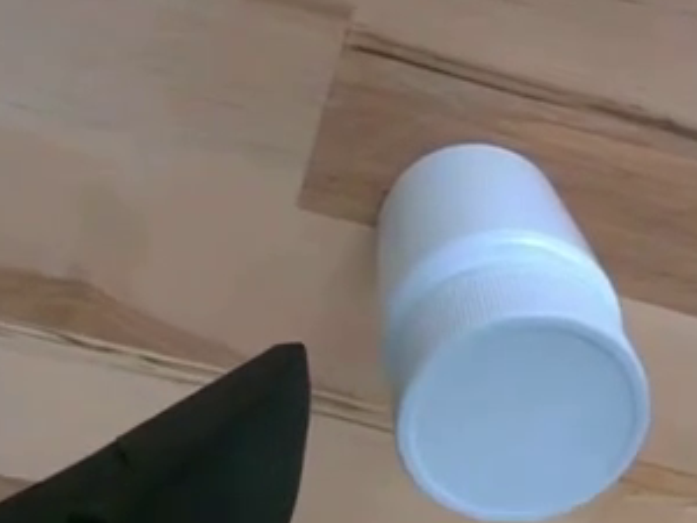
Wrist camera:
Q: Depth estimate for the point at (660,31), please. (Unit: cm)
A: 14.7 cm
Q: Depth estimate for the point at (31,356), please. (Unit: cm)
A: 18.3 cm
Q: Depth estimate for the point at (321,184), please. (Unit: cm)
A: 16.4 cm
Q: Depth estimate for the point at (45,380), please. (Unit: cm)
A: 18.6 cm
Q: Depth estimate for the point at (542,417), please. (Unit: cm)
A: 10.1 cm
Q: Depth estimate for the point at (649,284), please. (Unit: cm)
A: 17.0 cm
